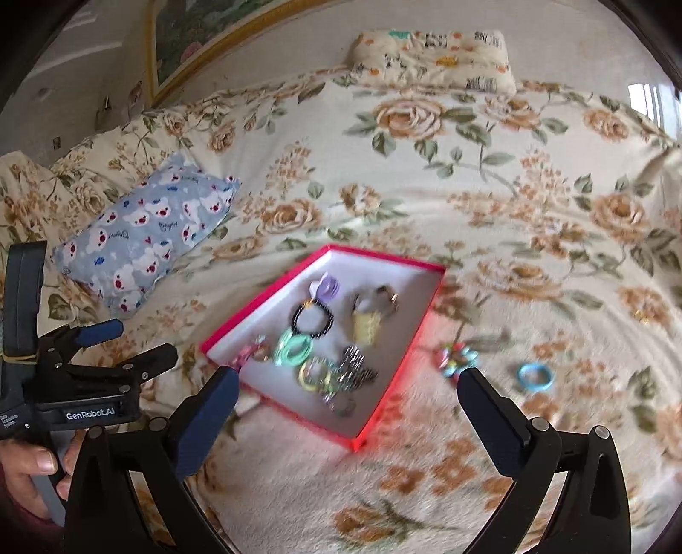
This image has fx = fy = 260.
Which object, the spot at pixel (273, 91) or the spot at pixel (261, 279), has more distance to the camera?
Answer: That's the spot at pixel (273, 91).
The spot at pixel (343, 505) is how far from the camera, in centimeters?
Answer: The depth is 15 cm.
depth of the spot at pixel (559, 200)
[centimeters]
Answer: It's 42 cm away.
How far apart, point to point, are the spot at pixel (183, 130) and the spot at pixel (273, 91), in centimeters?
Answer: Around 38 cm.
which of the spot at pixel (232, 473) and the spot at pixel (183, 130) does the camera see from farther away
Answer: I'd go with the spot at pixel (183, 130).
